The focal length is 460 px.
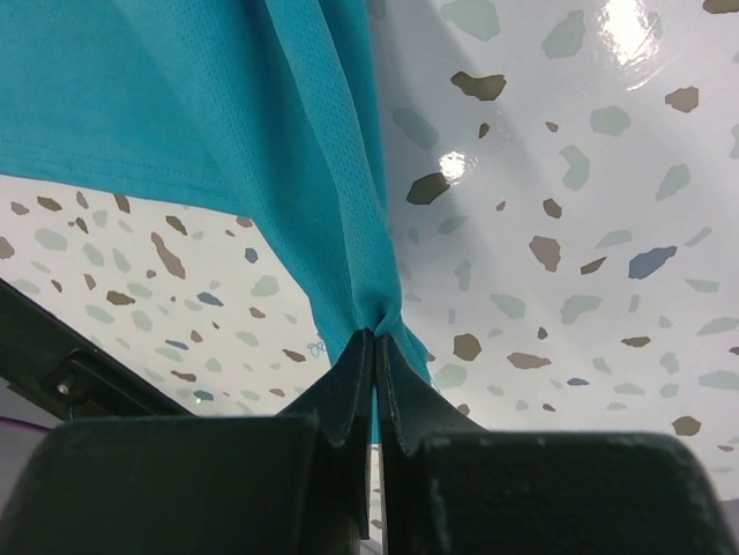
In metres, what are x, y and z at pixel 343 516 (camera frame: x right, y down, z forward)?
(-0.005, 0.031, 0.060)

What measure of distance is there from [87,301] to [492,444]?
32.8 cm

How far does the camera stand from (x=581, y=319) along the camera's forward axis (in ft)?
0.741

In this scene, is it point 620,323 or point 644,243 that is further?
point 620,323

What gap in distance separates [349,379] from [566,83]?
0.439ft

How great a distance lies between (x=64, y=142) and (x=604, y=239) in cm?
25.5

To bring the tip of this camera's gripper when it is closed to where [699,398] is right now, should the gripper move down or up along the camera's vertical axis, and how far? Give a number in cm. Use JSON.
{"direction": "down", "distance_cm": 4.4}

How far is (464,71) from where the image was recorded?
0.165 m

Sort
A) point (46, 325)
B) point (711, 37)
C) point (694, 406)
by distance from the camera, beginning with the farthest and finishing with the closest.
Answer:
point (46, 325) > point (694, 406) > point (711, 37)

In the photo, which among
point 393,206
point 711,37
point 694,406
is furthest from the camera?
point 694,406

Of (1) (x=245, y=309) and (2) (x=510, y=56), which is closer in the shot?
(2) (x=510, y=56)

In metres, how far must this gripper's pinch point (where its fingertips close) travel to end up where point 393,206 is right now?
0.078

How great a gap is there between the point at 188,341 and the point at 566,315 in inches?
9.13

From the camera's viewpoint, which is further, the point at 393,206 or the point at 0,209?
the point at 0,209

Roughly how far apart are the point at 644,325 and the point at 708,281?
3.4cm

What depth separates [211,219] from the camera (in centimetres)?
23.1

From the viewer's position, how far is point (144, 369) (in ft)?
1.084

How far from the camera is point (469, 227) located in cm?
20.6

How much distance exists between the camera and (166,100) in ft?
0.628

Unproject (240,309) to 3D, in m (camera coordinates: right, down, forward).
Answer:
(-0.082, 0.015, 0.270)

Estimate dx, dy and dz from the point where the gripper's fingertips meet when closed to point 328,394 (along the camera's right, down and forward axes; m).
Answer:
(-0.008, 0.004, -0.060)

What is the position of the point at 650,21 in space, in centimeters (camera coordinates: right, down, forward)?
(8.8, -8.5, 14.5)

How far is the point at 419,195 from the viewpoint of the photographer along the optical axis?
0.201 m

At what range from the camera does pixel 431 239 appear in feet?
0.701

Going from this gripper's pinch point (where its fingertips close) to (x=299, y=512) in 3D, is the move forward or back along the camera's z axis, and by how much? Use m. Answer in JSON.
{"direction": "back", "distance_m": 0.117}

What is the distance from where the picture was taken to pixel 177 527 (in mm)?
29
